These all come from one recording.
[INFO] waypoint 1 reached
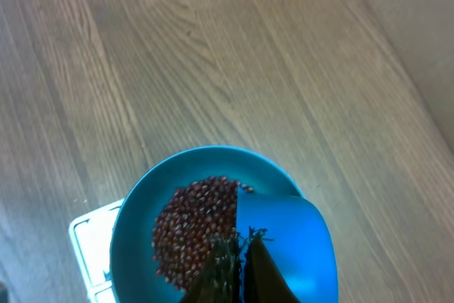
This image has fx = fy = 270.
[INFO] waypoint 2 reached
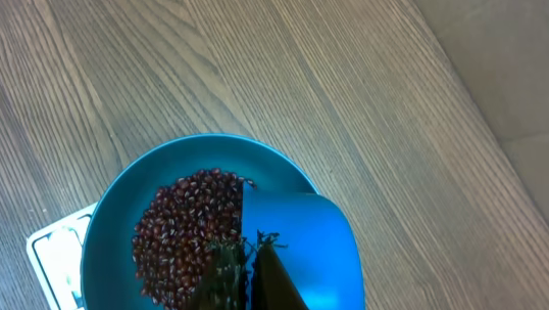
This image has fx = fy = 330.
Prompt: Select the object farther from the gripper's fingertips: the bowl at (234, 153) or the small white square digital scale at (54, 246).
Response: the small white square digital scale

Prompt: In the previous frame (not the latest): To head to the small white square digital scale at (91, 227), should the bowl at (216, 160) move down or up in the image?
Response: down

